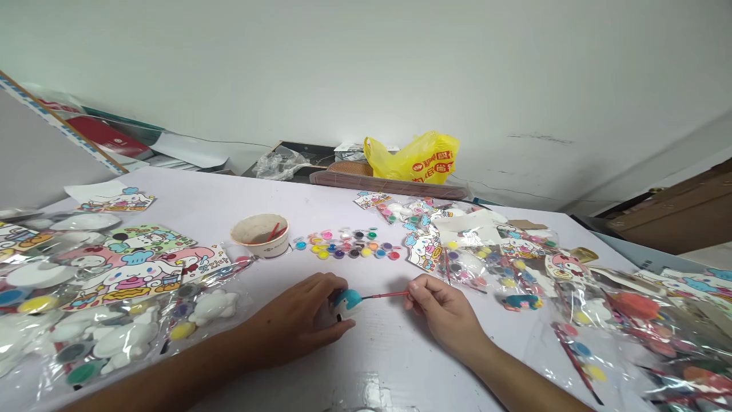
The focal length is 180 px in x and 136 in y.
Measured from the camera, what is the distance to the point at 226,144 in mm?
1007

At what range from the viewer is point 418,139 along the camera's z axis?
568mm

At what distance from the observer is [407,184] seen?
451 millimetres

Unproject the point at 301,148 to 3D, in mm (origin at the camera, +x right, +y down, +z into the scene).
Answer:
(-294, -363, 892)

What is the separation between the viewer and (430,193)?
487 millimetres

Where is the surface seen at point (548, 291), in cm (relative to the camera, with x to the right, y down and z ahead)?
(31.5, 19.4, 30.1)

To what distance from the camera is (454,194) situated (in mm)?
499

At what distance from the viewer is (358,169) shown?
69.9cm

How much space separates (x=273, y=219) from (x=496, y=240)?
0.39 m

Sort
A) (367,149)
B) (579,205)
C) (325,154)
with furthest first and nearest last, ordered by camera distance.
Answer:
(579,205)
(325,154)
(367,149)

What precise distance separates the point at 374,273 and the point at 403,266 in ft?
0.18

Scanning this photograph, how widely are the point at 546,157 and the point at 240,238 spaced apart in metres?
1.44

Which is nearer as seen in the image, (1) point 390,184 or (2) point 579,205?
(1) point 390,184

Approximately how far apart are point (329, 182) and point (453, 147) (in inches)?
16.42

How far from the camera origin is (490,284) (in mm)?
310

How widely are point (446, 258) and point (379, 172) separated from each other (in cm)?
38.8

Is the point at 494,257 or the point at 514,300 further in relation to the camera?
the point at 494,257

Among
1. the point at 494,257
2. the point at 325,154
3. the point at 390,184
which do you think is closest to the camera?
the point at 494,257

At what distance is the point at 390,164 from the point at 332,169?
0.767 ft

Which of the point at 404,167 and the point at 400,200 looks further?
the point at 404,167

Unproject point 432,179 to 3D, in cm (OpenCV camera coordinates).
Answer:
(26.0, -11.6, 65.1)

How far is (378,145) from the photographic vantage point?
59.5cm

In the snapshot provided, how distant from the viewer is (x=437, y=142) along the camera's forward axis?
0.56 m
